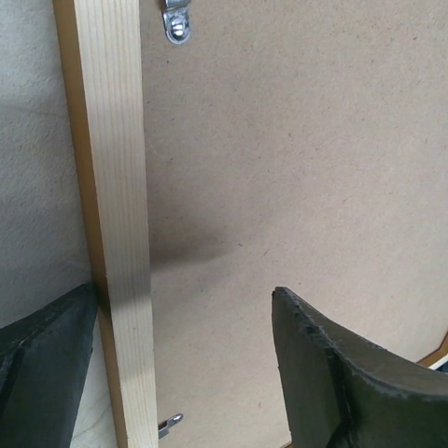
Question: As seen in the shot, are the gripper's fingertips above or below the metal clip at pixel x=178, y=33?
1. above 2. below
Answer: 2.

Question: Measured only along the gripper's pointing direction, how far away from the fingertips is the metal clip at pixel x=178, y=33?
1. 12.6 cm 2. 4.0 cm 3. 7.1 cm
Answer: 2.

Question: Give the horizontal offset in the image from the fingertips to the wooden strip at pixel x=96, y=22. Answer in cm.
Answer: Left 1.9 cm

